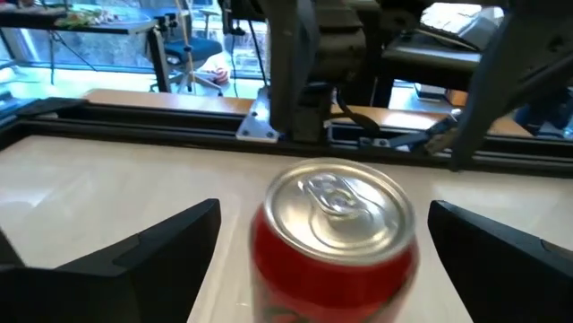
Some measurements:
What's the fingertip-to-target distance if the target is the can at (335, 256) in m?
0.025 metres

